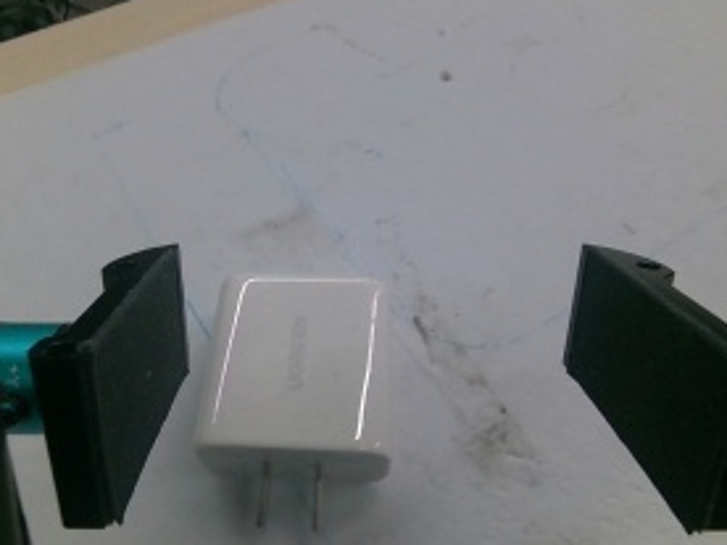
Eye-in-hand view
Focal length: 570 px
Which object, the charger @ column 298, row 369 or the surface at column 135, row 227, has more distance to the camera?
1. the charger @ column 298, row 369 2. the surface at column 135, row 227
2.
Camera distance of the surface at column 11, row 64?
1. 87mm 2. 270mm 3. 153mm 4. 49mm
2.
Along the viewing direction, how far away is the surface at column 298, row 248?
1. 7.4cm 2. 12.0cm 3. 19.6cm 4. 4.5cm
3.
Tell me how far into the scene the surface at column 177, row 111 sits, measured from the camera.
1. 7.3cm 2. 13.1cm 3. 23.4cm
3.
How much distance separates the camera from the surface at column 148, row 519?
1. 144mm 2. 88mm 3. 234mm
1.
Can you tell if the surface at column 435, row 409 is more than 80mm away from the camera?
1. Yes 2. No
1.
